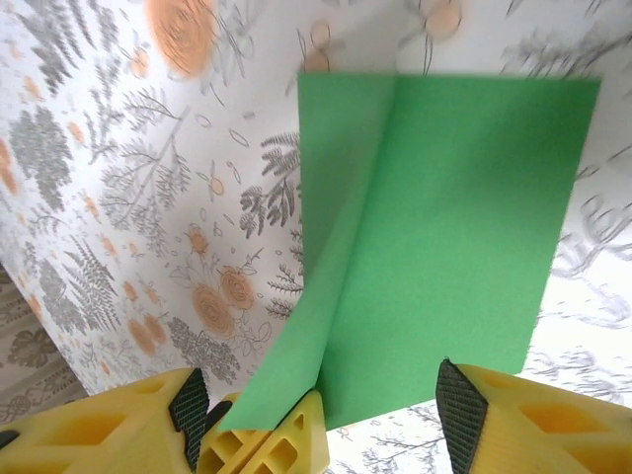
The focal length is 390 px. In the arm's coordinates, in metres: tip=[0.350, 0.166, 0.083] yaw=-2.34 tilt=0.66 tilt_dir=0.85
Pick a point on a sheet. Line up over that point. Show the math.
Sheet: pixel (444, 227)
Where the gripper would land: (437, 262)
Gap right in the image ≈ 0.002 m
Gap up in the image ≈ 0.014 m
Image right, in the arm's axes = (cos(yaw), sin(yaw)) = (cos(-2.34), sin(-2.34)) = (-0.696, -0.718)
Image up, in the arm's axes = (-sin(yaw), cos(yaw)) = (0.718, -0.696)
Move = gap right × image right + gap up × image up = 0.002 × (-0.696, -0.718) + 0.014 × (0.718, -0.696) = (0.009, -0.011) m
Target = tip + move = (0.350, 0.166) + (0.009, -0.011) = (0.359, 0.155) m
Distance to move = √(0.009² + (-0.011)²) = 0.014 m
Lined up before the move (within 0.02 m)? 0.014 < 0.02, so yes
